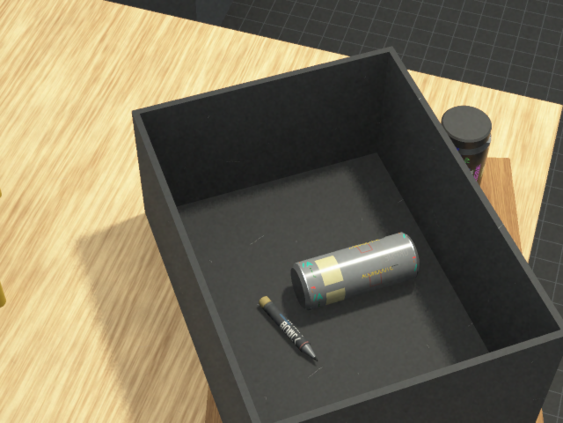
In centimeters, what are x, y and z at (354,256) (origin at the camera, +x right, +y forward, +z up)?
(7.8, 117.9, -4.8)

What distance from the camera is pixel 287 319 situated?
1177mm

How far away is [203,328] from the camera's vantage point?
1062 millimetres

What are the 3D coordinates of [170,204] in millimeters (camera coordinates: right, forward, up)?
(-109, 1074, 6)

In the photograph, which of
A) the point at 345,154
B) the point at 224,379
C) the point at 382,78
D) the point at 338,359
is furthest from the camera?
the point at 345,154

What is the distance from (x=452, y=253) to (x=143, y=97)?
46.1cm

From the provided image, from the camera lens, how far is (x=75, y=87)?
1.41 metres

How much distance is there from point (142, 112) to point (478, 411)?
458 millimetres

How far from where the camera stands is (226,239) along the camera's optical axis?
1258 mm

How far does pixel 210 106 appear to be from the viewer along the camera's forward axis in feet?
3.87

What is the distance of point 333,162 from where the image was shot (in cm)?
133.0

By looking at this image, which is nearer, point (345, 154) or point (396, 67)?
point (396, 67)

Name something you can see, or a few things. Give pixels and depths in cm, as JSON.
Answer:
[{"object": "marker", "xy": [287, 327], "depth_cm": 117.0}]

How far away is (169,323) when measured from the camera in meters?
1.19

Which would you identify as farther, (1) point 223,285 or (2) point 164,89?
(2) point 164,89

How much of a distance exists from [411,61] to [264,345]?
145.4 centimetres

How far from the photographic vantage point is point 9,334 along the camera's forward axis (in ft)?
3.87

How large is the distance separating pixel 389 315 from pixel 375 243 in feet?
0.26
